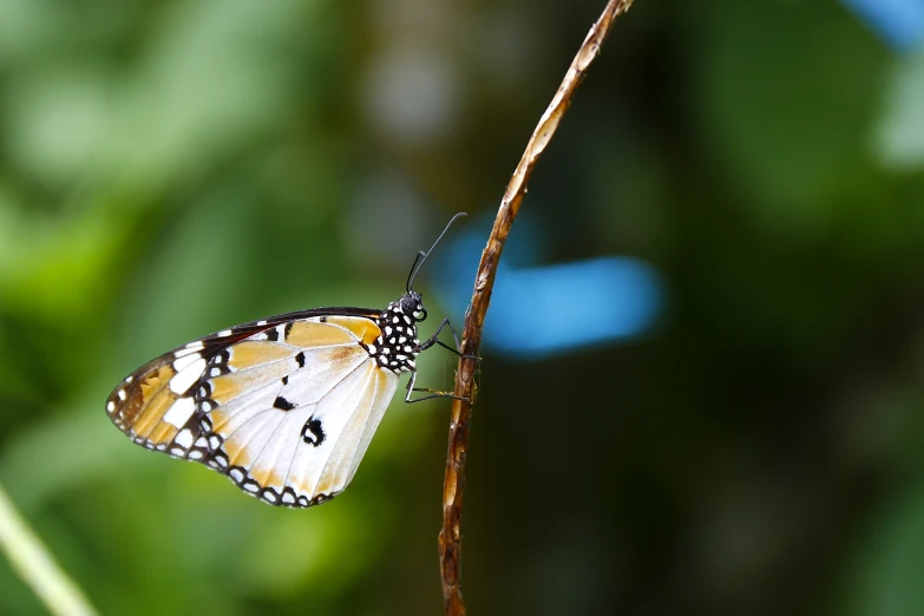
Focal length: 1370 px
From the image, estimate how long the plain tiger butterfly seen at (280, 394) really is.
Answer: The actual length of the plain tiger butterfly seen at (280, 394) is close to 42 millimeters.
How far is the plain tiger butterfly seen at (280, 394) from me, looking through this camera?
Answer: The picture puts the plain tiger butterfly seen at (280, 394) at a depth of 173 millimeters.
